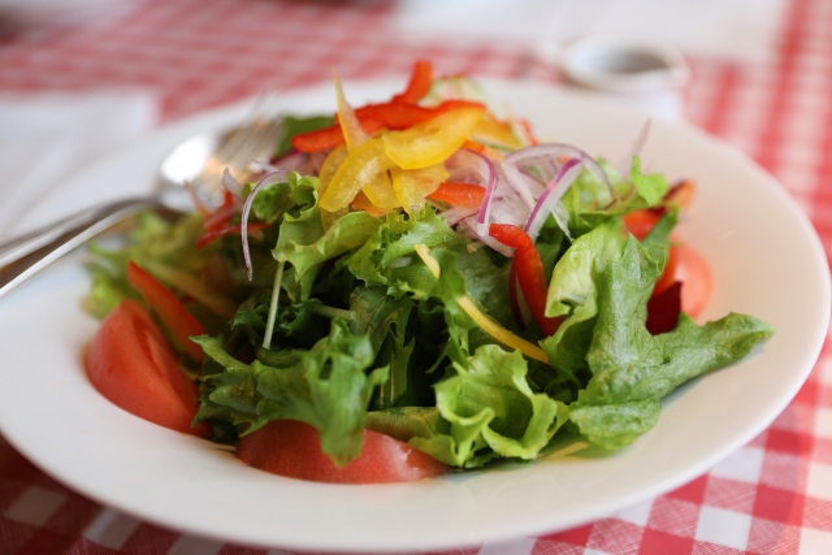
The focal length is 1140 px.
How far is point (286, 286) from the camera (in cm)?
33.9
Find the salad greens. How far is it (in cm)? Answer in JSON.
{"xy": [421, 321], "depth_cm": 33.7}
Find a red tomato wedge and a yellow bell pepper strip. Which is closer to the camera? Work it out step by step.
Red tomato wedge: at (317, 467), depth ≈ 30.1 cm
Yellow bell pepper strip: at (484, 317), depth ≈ 33.2 cm
Depths: 30.1 < 33.2
Closer: red tomato wedge
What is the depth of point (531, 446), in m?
0.306
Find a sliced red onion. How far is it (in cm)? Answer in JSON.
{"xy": [247, 208], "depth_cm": 34.5}
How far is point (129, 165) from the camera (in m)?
0.447
